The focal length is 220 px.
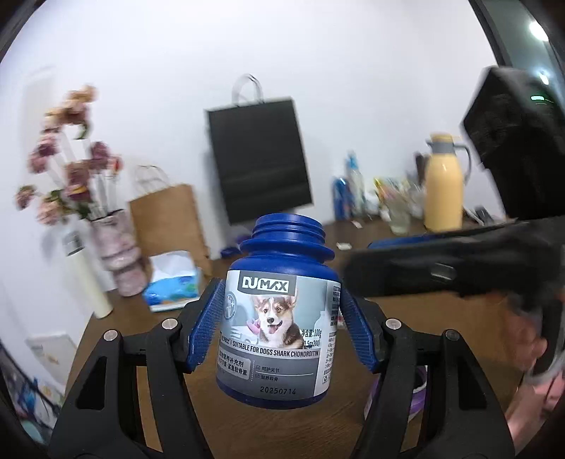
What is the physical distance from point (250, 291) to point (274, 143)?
0.535 m

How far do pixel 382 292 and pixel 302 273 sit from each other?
3.7cm

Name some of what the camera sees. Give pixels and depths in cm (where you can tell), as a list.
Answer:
- blue supplement bottle (279, 328): 8.5 cm
- purple cup (418, 392)
- brown table (275, 434)

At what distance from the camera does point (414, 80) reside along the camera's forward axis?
0.900 metres

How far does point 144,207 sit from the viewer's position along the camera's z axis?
0.531m

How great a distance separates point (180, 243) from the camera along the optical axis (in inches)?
21.85

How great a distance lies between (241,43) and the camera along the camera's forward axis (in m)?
0.545

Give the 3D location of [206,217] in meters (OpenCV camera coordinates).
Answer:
(-0.233, -0.023, 0.655)

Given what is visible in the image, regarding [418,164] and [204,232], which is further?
[418,164]

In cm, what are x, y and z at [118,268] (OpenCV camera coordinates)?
(-44.1, 11.9, 46.4)

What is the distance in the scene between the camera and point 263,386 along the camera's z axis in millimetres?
75

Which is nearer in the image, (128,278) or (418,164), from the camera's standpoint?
(128,278)

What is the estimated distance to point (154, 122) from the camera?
1.696 ft

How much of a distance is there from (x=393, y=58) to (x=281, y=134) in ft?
3.083

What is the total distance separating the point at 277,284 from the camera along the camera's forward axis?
93 millimetres

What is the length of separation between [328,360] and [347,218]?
786mm

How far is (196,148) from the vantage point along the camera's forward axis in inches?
23.29

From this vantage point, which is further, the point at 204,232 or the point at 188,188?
the point at 204,232
